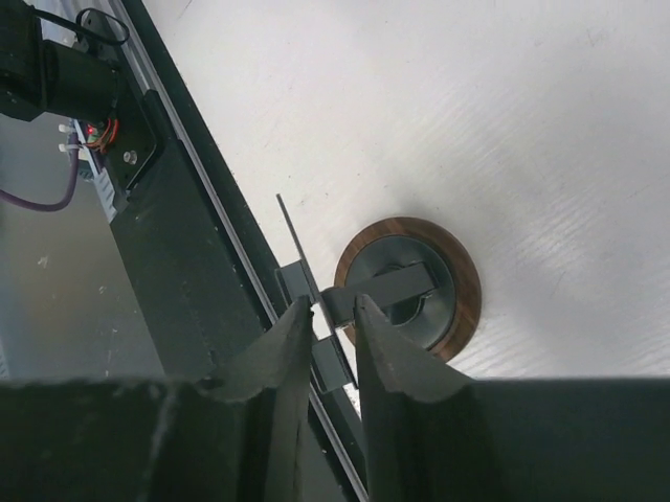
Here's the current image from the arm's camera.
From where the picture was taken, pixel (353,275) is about 258 millimeters away.
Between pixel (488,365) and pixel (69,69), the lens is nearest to pixel (488,365).
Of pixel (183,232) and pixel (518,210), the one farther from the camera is pixel (183,232).
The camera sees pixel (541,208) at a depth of 210 millimeters.
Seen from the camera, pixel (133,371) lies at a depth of 401 millimeters.
